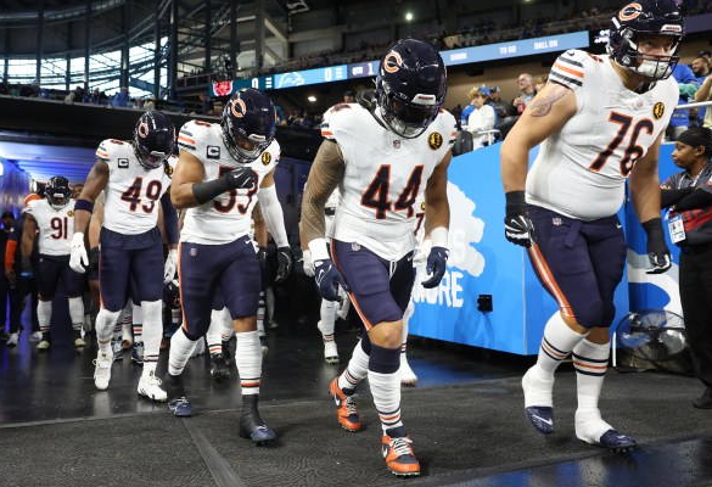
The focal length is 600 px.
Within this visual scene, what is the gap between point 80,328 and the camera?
7715mm

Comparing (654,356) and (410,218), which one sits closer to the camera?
(410,218)

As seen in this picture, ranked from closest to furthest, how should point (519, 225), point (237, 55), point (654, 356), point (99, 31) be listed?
point (519, 225) → point (654, 356) → point (237, 55) → point (99, 31)

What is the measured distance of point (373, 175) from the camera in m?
2.84

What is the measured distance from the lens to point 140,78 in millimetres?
39035

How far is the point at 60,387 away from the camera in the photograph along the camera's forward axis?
4.99 m

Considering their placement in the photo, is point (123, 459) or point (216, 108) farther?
point (216, 108)

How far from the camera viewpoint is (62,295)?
16.3m

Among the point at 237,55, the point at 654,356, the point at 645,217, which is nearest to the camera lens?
the point at 645,217

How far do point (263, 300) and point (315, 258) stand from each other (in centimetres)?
605

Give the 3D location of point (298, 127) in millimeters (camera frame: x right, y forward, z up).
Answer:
(-1657, 17243, 3367)

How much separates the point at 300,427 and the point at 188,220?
1.45 meters

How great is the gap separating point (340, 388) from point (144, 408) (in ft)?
5.16

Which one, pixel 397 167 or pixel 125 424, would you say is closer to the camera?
pixel 397 167

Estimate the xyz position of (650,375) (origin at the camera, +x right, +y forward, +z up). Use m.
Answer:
(2.45, 4.99, -1.10)

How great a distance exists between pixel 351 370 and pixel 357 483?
999 mm

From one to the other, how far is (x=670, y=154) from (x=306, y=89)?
22081 mm

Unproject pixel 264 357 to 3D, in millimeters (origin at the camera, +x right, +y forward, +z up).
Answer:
(-1005, 6580, -1252)

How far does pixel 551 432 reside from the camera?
3060 mm

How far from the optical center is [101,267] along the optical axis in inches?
189

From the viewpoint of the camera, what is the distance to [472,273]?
20.3 feet

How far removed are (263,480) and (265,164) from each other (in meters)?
2.08

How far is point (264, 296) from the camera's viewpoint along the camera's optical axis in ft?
29.2
